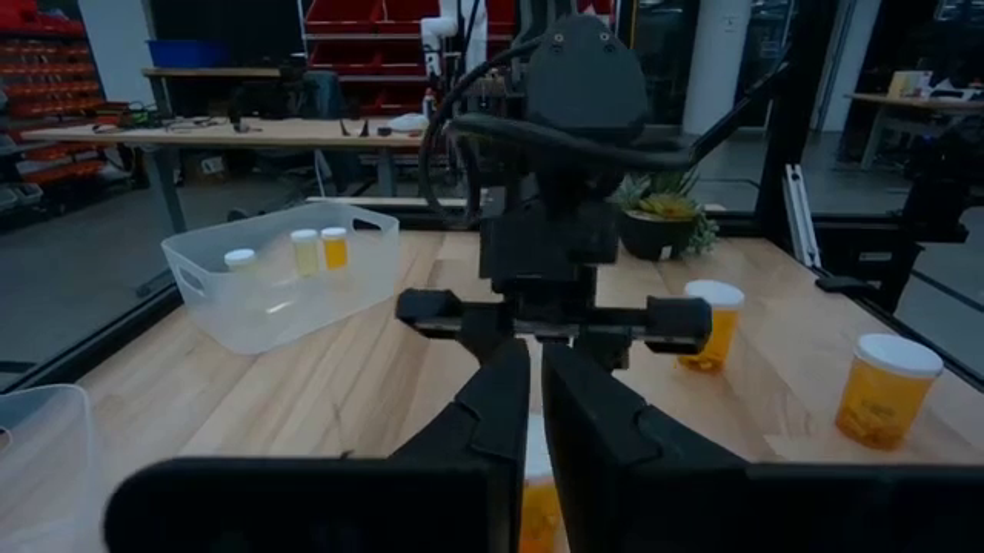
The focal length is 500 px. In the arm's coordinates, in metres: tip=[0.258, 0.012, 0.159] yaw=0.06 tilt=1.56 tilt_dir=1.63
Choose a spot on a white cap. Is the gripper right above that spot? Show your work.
White cap: pixel (889, 352)
Spot straight below the gripper: below the picture
Offset right in the picture ≈ 0.250 m
Offset up in the picture ≈ 0.190 m
Picture right, in the arm's axes = (cos(yaw), sin(yaw)) = (cos(0.06), sin(0.06)) = (0.998, 0.060)
Picture up, in the arm's axes = (-sin(yaw), cos(yaw)) = (-0.060, 0.998)
Move = offset right × picture right + offset up × picture up = 0.250 × (0.998, 0.060) + 0.190 × (-0.060, 0.998) = (0.238, 0.205) m
Target = tip + move = (0.258, 0.012) + (0.238, 0.205) = (0.496, 0.217) m
Distance to move = √(0.238² + 0.205²) = 0.314 m
Lined up (within 0.02 m)? 0.314 ≥ 0.02, so no
